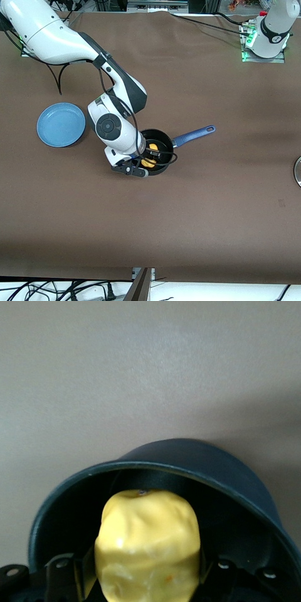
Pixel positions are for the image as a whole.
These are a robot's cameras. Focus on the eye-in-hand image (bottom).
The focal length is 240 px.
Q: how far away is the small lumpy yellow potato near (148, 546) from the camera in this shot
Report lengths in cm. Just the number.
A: 11.7
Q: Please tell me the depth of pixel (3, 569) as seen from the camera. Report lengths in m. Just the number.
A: 0.113
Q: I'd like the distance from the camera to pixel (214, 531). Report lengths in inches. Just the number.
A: 7.7
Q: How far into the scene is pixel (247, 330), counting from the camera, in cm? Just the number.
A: 16.5
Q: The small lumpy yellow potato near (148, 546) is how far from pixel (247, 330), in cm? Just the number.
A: 15.5
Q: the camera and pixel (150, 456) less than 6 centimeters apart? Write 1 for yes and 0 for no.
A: 0
